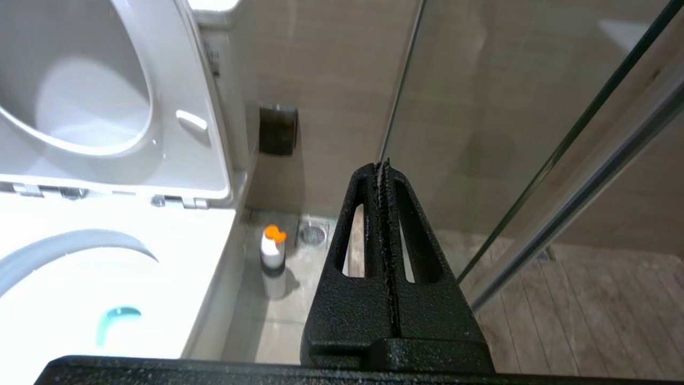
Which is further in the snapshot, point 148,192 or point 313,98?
point 313,98

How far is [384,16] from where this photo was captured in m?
0.655

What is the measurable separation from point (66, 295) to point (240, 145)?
407 millimetres

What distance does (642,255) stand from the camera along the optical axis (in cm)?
116.0

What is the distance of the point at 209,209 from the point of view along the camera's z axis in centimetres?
59.1

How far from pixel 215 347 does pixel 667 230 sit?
4.526ft

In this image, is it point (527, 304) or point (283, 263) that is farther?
point (527, 304)

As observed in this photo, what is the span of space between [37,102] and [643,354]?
1441mm

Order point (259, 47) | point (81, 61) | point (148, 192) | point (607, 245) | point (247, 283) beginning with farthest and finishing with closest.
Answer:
point (607, 245)
point (247, 283)
point (259, 47)
point (148, 192)
point (81, 61)

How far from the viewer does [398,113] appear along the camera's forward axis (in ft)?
2.421

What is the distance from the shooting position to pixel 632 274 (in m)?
1.104

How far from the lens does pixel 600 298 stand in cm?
103.1

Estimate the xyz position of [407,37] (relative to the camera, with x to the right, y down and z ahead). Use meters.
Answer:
(0.127, -0.303, 0.666)

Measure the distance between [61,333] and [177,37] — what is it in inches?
21.32

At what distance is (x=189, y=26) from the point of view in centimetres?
39.5

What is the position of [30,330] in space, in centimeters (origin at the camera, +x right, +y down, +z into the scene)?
(-50.6, 22.4, 55.1)

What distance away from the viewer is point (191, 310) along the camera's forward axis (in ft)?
1.585

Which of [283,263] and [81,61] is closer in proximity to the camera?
[81,61]

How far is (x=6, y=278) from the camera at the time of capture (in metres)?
0.520

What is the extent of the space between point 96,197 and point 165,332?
0.281 metres

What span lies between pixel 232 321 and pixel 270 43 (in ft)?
2.222

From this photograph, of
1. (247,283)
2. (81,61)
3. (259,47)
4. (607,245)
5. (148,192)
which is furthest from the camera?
(607,245)

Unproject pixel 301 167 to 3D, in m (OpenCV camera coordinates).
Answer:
(-0.114, -0.072, 0.951)
